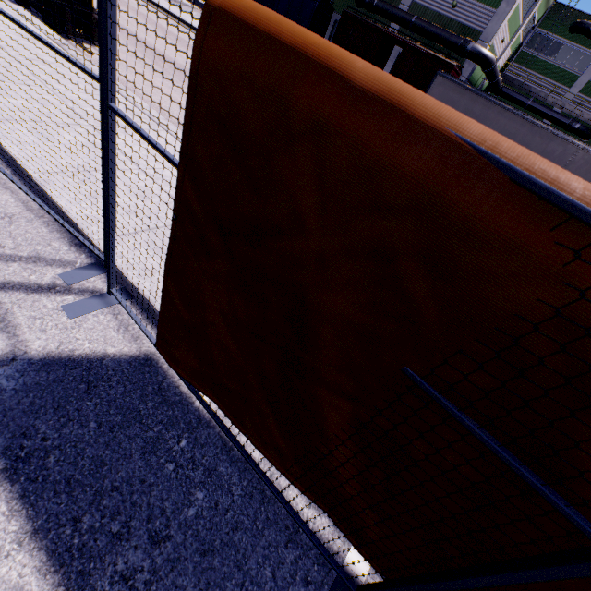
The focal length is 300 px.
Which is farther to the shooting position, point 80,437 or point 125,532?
point 80,437

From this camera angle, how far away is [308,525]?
79.5 inches

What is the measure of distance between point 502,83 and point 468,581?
1816 inches

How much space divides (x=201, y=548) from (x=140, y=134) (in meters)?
2.37

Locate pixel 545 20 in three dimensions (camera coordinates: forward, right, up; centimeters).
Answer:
(3284, 2776, 3053)

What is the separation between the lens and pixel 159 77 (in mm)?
8508

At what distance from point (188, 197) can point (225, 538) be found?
1.99 metres

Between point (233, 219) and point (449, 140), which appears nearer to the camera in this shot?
point (449, 140)

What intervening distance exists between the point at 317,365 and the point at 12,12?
1078 centimetres

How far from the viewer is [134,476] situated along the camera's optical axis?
1842 mm

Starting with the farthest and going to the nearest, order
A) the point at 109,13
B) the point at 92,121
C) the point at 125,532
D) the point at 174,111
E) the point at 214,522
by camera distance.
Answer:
the point at 174,111 → the point at 92,121 → the point at 214,522 → the point at 125,532 → the point at 109,13

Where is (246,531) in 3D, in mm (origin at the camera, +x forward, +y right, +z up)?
(1866, -312, -1490)

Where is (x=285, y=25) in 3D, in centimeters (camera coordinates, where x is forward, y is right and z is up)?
(91, -3, 83)

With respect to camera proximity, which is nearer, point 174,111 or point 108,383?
point 108,383

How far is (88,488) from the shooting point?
1.72 metres

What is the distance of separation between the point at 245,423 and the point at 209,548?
2.37 feet

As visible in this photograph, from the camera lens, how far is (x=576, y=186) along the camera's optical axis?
0.70 metres

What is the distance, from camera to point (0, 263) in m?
2.49

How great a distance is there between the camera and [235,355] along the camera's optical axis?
1630 mm

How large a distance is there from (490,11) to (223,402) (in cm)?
3628

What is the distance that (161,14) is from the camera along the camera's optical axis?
17844 mm

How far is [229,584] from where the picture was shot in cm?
167

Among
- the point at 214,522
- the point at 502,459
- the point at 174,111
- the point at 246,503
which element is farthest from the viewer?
the point at 174,111
